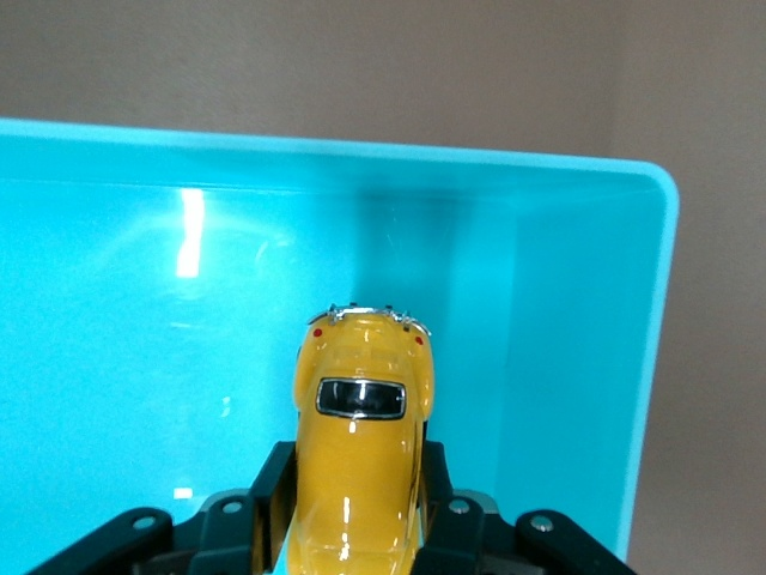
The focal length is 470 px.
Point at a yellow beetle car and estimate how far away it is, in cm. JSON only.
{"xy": [363, 389], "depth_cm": 13.8}
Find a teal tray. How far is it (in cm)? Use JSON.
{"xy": [171, 260], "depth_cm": 21.4}
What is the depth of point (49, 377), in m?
0.22
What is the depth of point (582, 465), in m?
0.20
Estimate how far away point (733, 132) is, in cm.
25.8
